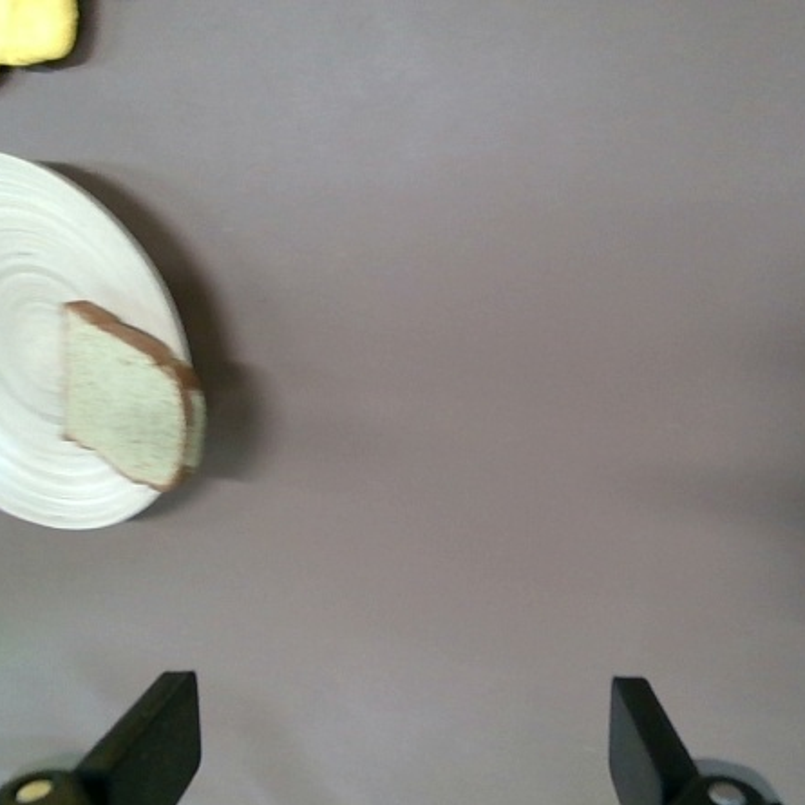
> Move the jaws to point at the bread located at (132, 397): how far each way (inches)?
8.6 inches to the left and 1.9 inches up.
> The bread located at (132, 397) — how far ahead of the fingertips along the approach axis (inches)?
13.7 inches.
